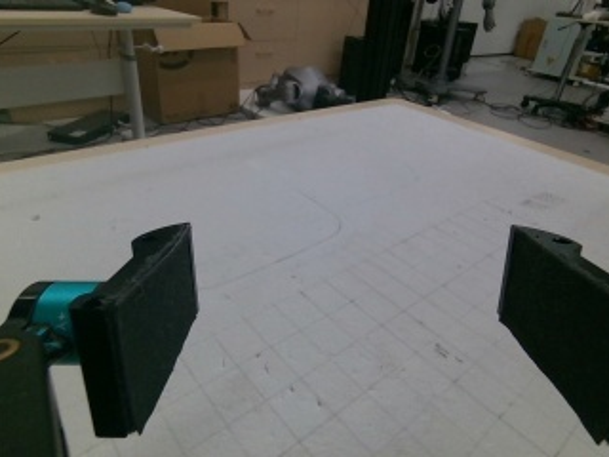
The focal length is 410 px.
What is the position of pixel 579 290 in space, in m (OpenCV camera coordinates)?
(0.050, 0.011, 0.074)

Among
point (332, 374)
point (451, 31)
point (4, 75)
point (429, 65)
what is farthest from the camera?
point (429, 65)

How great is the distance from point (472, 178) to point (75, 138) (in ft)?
6.884

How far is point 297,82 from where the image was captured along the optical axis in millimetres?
2565

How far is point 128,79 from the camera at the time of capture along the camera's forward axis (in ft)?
5.871

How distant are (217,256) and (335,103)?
7.718 ft

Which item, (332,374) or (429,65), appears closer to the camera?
(332,374)

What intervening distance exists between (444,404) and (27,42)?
2080 millimetres

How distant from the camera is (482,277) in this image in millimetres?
276

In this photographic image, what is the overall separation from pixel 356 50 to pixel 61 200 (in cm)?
311.5

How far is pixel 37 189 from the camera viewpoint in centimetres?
33.2

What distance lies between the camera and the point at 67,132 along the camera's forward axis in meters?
2.046

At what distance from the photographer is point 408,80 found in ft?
11.143

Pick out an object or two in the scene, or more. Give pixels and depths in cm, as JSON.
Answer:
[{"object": "white gridded mat", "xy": [333, 208], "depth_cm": 34.0}]

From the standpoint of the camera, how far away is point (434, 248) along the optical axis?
0.991ft

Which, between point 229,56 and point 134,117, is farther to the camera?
point 229,56

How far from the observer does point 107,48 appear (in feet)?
6.027

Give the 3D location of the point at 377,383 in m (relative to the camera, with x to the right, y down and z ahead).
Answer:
(0.035, 0.074, 0.197)
